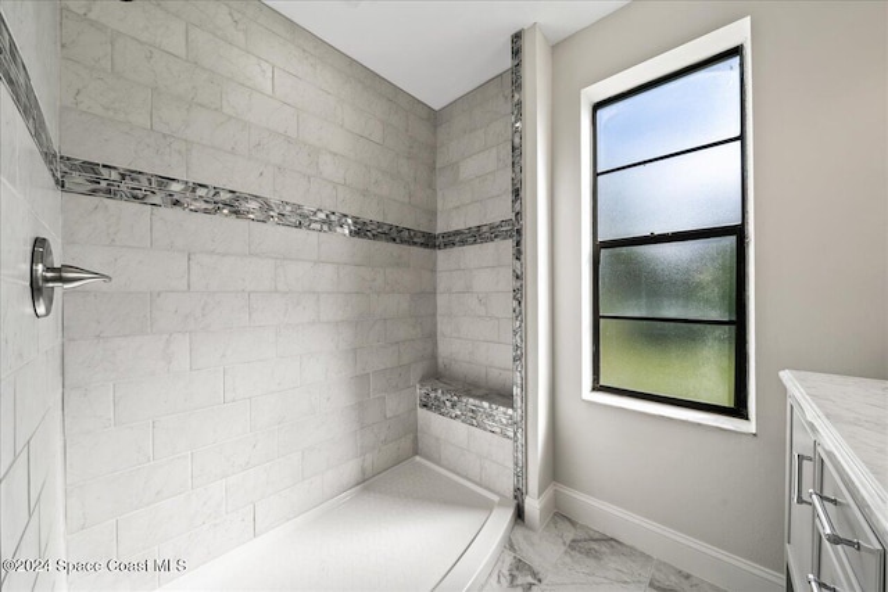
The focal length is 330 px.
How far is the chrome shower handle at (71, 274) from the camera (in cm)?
67.3
